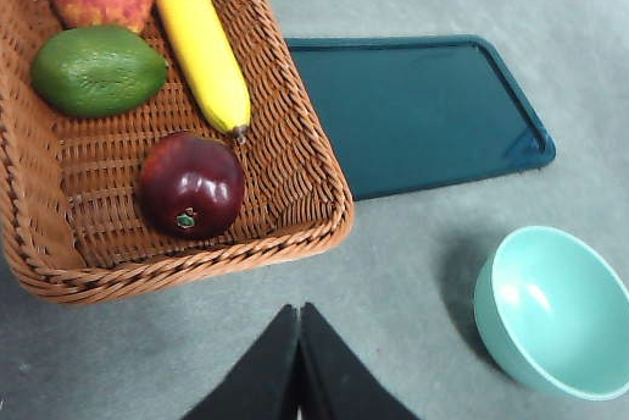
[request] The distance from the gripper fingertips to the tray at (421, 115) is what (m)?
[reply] Something like 0.41 m.
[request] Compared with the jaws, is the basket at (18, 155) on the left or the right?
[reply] I'm going with left.
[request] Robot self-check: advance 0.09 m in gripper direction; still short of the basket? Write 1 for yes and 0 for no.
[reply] 1
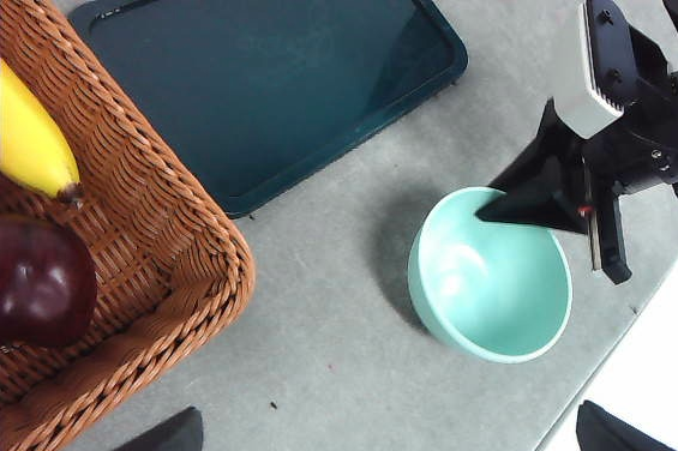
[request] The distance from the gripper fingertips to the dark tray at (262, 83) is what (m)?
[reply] Something like 0.33 m.
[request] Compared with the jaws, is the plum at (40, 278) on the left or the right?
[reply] I'm going with left.
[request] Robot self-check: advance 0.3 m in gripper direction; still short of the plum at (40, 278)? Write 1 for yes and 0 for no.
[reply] 0
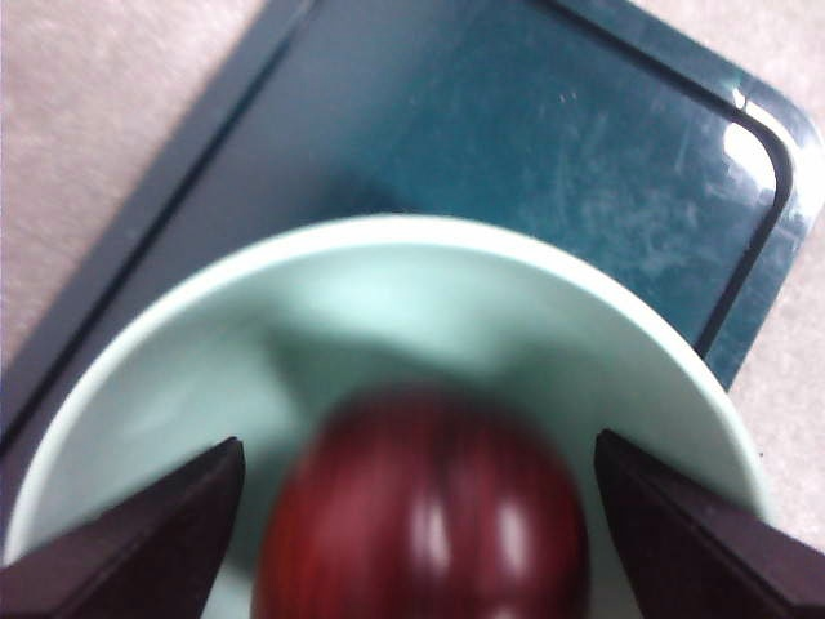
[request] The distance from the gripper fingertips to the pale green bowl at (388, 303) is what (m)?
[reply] Something like 0.03 m.
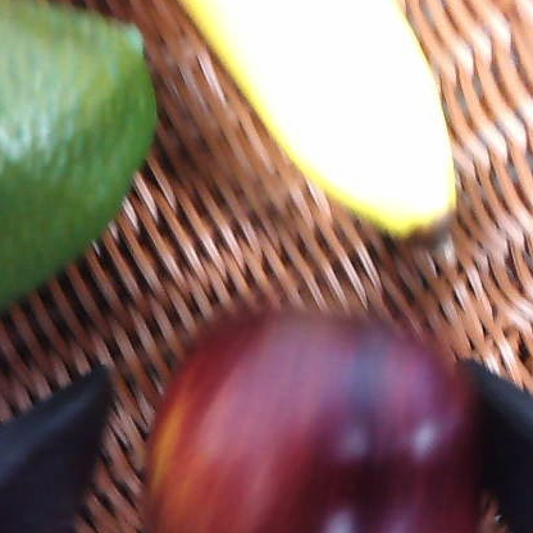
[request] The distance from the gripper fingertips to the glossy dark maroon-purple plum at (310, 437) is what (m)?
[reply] Something like 0.03 m.
